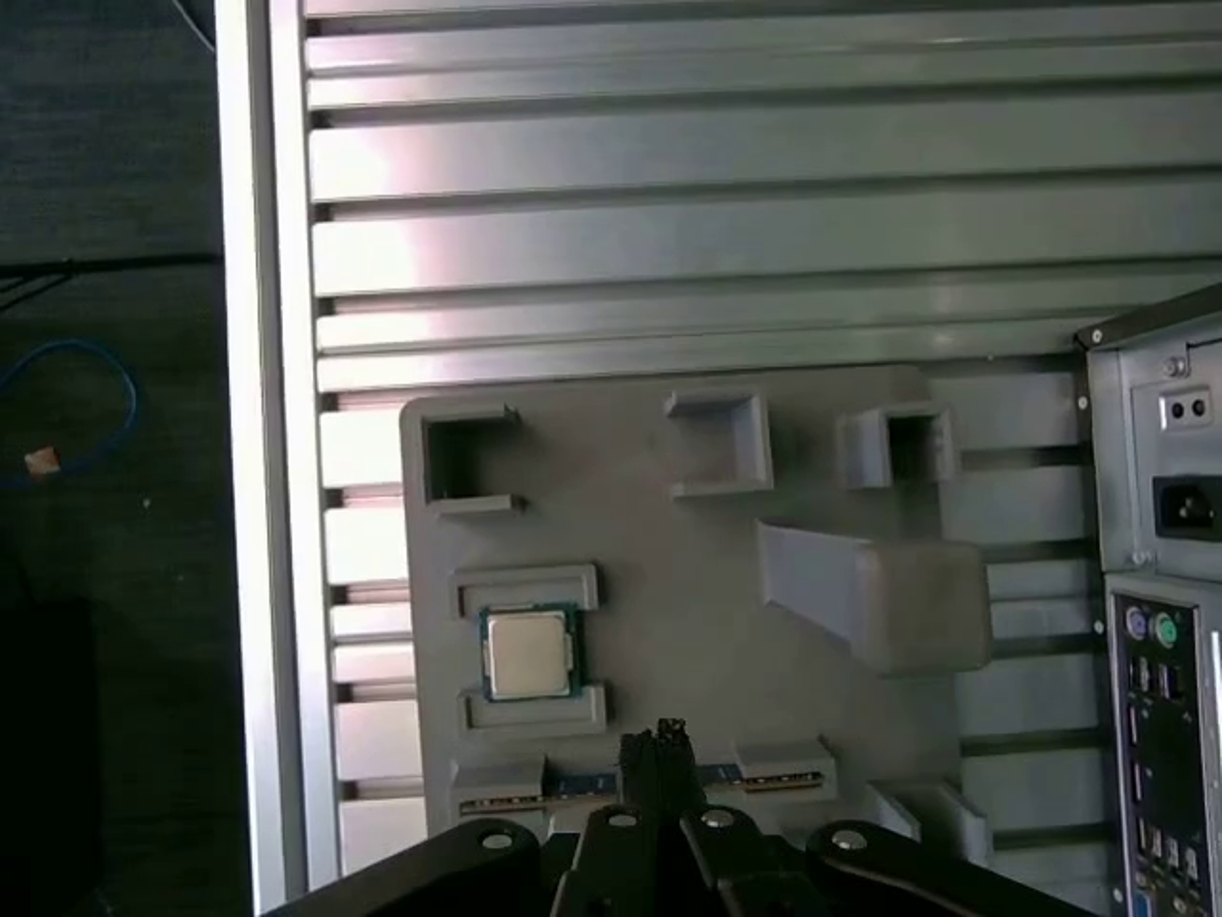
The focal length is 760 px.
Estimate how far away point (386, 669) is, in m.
0.309
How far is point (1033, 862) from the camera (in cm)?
31.4
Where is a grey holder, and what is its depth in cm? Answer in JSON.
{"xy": [905, 602], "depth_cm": 16.8}
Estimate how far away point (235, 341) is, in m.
0.312
